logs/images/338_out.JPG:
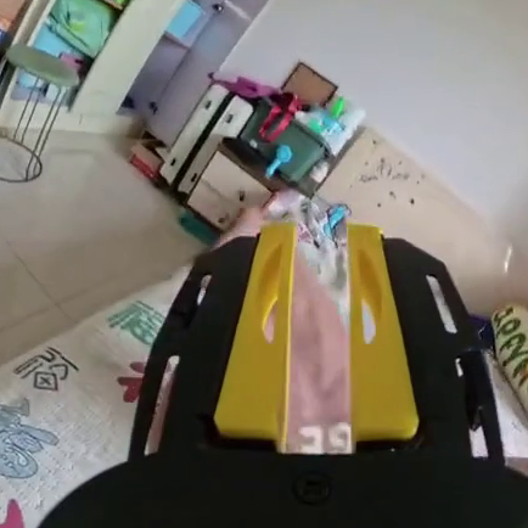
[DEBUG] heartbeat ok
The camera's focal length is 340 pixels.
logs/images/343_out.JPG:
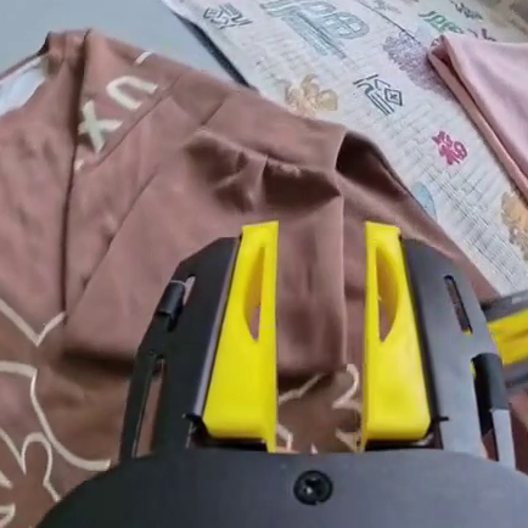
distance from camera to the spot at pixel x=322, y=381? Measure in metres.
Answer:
0.31 m
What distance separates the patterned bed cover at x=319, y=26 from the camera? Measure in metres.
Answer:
0.53 m
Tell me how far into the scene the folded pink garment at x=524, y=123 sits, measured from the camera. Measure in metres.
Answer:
0.46 m
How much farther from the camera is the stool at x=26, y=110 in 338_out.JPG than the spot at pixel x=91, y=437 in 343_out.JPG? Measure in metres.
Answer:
1.71 m
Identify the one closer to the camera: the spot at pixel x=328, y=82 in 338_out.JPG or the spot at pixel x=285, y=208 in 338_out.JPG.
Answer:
the spot at pixel x=285, y=208 in 338_out.JPG
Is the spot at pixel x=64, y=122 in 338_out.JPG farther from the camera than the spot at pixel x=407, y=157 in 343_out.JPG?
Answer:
yes
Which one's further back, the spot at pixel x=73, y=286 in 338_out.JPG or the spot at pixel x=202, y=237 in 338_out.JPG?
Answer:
the spot at pixel x=202, y=237 in 338_out.JPG
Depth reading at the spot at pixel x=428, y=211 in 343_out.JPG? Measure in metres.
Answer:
0.40 m
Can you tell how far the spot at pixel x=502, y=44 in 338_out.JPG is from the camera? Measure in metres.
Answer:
1.97 m
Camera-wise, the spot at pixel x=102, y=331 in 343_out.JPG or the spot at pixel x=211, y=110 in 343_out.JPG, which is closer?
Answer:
the spot at pixel x=102, y=331 in 343_out.JPG
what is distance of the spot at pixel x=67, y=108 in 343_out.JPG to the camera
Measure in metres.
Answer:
0.38 m
